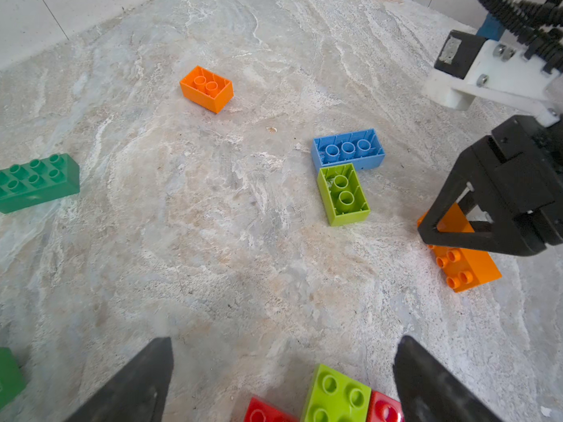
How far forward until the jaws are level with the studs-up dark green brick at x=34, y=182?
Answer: The studs-up dark green brick at x=34, y=182: 147 mm.
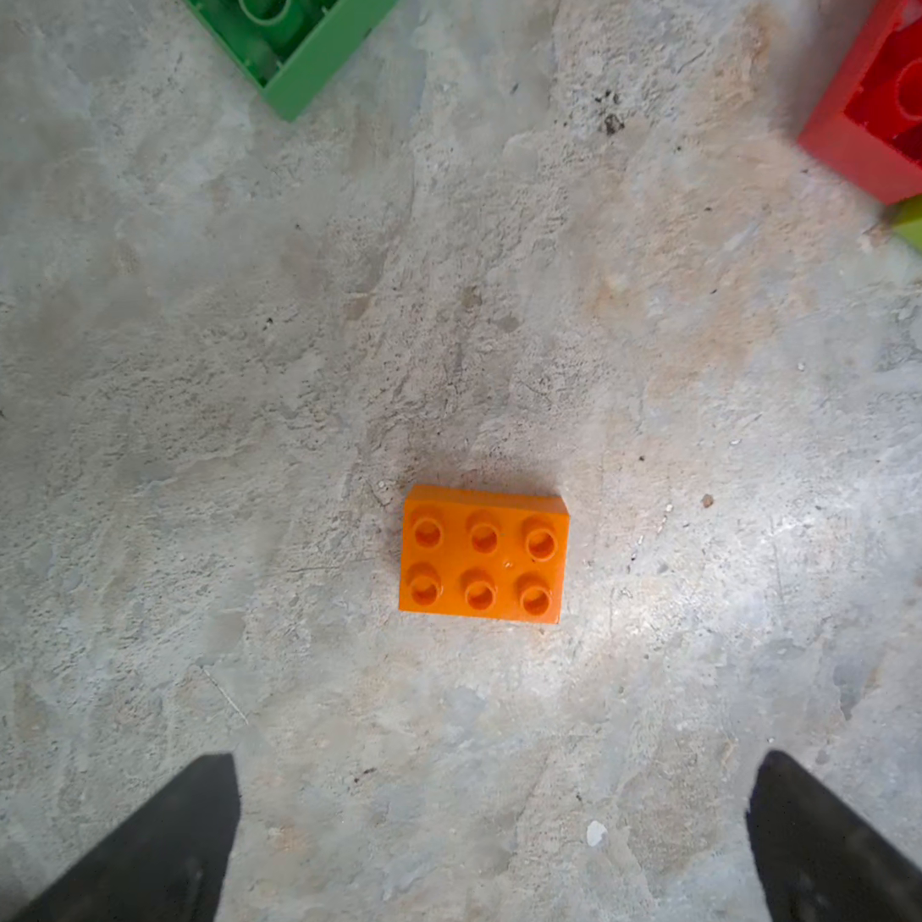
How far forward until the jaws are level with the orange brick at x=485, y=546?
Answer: The orange brick at x=485, y=546: 69 mm.
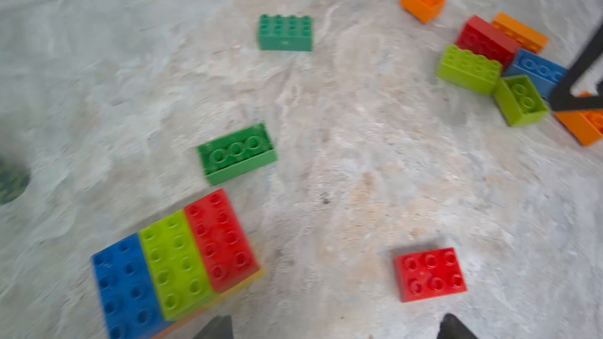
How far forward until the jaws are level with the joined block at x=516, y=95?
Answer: The joined block at x=516, y=95: 228 mm.
